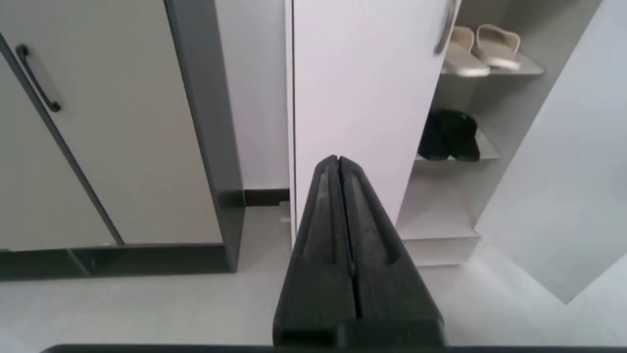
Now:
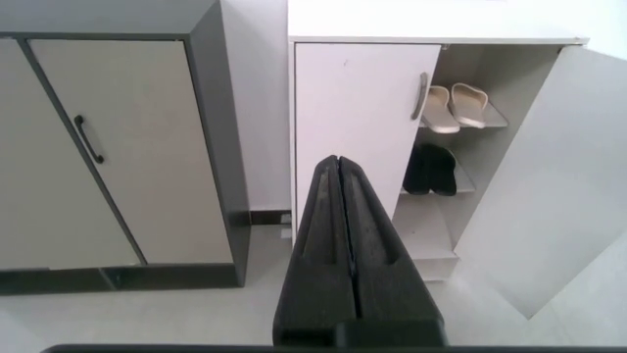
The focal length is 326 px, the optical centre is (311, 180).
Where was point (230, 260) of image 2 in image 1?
[220, 241]
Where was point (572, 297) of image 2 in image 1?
[606, 283]
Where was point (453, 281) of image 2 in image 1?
[471, 265]
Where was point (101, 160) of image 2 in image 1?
[57, 108]
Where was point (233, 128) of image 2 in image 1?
[222, 87]
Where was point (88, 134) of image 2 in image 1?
[37, 73]
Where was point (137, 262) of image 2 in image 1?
[112, 242]
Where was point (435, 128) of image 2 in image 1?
[461, 72]
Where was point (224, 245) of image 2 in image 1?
[213, 225]
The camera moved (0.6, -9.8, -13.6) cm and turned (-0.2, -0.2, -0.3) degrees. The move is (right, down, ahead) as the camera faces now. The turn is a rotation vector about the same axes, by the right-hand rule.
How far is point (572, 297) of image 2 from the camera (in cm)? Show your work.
In image 1: (606, 283)
Lens distortion: small
Corrected for the turn = (606, 283) rotated by (0.2, 0.2, 0.3) degrees = (607, 284)
Shift in x = 607 - 572 = 35 px
Pixels from centre = 607 - 311 = 296 px
Depth = (focal length × move right - pixels from centre × move ahead) / shift = (326 × 0.6 - 296 × (-13.6)) / 35 = (195.6 - (-4025.6)) / 35 = 4221.2 / 35 = 120.6 cm
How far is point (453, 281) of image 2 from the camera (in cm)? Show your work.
In image 1: (471, 265)
Lens distortion: small
Corrected for the turn = (471, 265) rotated by (0.2, 0.2, 0.3) degrees = (472, 265)
Shift in x = 472 - 453 = 19 px
Pixels from centre = 472 - 311 = 161 px
Depth = (focal length × move right - pixels from centre × move ahead) / shift = (326 × 0.6 - 161 × (-13.6)) / 19 = (195.6 - (-2189.6)) / 19 = 2385.2 / 19 = 125.5 cm
